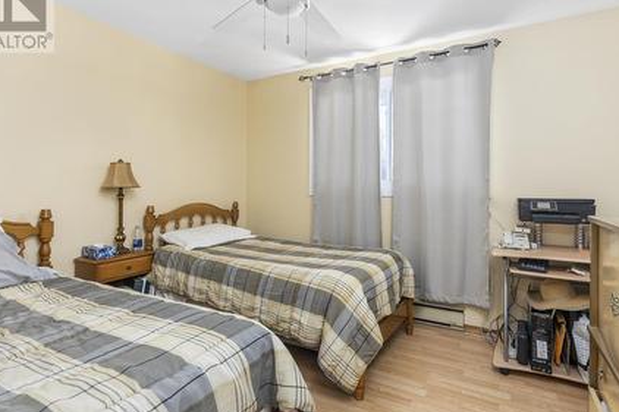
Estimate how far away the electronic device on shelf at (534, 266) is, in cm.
232.0
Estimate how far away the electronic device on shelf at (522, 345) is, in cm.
227.9
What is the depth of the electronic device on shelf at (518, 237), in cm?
246.9
